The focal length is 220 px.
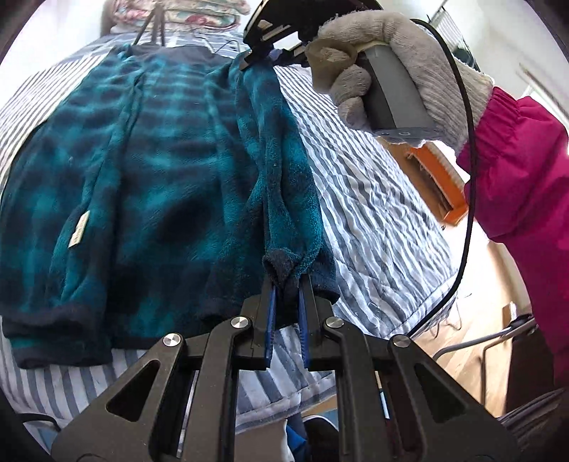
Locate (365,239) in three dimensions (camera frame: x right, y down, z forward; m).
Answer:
(0.110, 0.016, 0.286)

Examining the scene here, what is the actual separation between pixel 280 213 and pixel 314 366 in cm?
9.2

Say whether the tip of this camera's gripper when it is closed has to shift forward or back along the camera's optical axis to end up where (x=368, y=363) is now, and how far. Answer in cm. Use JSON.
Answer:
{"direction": "back", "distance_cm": 7.3}

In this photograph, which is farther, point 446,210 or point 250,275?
point 446,210

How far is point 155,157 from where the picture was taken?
184mm

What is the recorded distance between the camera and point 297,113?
0.437 metres

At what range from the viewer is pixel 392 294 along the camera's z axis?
0.248 meters

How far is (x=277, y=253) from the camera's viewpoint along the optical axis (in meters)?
0.120

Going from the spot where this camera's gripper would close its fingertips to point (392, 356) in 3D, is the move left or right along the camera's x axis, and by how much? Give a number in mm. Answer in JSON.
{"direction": "right", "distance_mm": 38}

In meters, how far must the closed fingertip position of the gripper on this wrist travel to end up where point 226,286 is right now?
0.041

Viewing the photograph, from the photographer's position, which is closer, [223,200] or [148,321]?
[148,321]

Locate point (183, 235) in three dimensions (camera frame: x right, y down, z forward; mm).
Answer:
(-79, 7, 159)

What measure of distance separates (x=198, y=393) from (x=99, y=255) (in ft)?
0.423

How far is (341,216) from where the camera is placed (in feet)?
0.966

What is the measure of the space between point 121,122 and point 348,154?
0.391m

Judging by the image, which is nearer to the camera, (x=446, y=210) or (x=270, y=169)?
(x=270, y=169)

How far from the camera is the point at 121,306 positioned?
0.117 metres

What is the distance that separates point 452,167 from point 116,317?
6.592 feet

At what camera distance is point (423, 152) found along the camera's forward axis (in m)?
1.561

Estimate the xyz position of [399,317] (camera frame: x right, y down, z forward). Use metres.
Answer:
(0.141, 0.111, 0.229)

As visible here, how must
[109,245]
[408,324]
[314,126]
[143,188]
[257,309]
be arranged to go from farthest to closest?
[314,126] → [408,324] → [143,188] → [109,245] → [257,309]

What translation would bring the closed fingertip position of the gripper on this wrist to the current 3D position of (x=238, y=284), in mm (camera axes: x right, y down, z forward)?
(-31, 4, 11)

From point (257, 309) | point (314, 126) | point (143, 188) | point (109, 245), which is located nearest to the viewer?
point (257, 309)

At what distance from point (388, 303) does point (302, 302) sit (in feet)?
0.633

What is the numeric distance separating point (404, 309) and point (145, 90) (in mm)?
482

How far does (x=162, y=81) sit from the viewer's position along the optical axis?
270mm

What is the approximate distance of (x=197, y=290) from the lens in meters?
0.143
